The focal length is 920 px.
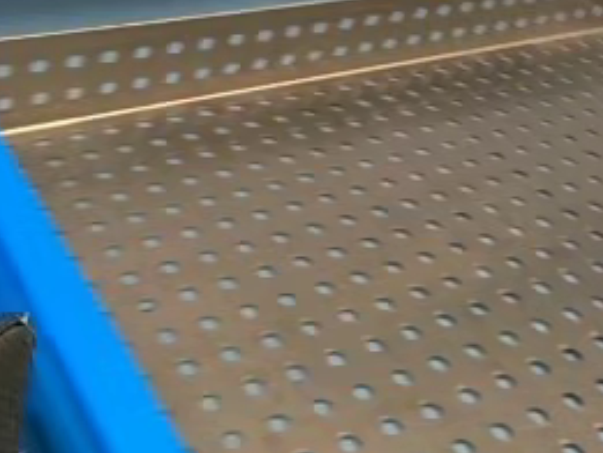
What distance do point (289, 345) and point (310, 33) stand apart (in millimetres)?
197

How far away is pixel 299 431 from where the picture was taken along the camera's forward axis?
10.36 inches

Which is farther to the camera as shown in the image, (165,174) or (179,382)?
(165,174)

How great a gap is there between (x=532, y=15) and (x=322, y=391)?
12.32 inches

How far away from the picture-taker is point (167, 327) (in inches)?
11.20

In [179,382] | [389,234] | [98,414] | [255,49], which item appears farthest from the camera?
[255,49]

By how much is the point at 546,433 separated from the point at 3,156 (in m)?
0.18

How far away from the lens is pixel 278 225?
0.34 meters

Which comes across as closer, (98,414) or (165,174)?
(98,414)

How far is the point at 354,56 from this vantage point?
0.46 m

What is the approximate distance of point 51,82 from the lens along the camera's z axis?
0.37 metres

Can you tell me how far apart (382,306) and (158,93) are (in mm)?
148

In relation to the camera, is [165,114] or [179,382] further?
[165,114]

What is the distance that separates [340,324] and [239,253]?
0.149 feet

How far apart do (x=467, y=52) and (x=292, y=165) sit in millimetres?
174

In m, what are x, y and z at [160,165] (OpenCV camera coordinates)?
(-0.055, -0.024, 0.354)

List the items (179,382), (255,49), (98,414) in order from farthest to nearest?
(255,49)
(179,382)
(98,414)

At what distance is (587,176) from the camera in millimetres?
402

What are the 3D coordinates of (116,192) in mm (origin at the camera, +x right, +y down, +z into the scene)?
(-69, -13, 336)

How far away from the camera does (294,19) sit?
1.411 feet

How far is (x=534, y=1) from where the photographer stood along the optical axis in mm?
508

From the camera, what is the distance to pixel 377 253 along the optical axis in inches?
13.17

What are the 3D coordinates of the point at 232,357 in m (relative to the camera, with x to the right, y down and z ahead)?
(-0.022, 0.040, 0.283)
